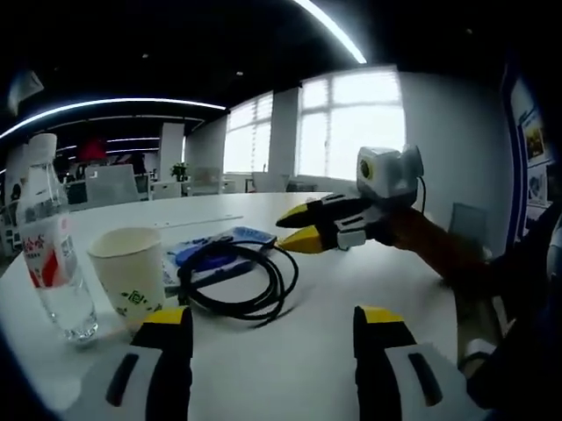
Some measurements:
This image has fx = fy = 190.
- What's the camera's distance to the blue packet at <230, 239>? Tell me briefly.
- The depth is 28.7 centimetres.
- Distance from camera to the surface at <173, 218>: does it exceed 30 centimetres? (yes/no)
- Yes
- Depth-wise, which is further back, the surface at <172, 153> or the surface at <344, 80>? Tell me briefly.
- That's the surface at <172, 153>.
